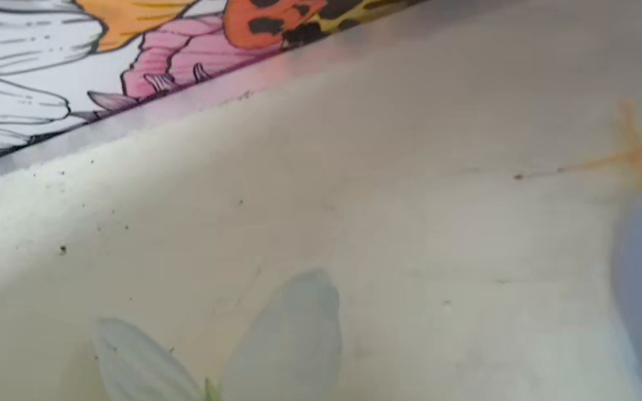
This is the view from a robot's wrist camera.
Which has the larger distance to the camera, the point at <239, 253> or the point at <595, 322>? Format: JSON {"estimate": "point at <239, 253>"}
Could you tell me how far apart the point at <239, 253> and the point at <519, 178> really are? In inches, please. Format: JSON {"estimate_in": 3.6}
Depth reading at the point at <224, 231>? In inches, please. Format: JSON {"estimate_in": 8.2}
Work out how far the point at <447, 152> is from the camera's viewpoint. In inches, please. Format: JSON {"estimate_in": 7.5}
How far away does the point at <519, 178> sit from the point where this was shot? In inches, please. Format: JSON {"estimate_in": 7.2}
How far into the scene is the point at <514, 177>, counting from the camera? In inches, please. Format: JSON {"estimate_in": 7.2}
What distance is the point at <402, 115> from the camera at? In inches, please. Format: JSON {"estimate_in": 7.7}
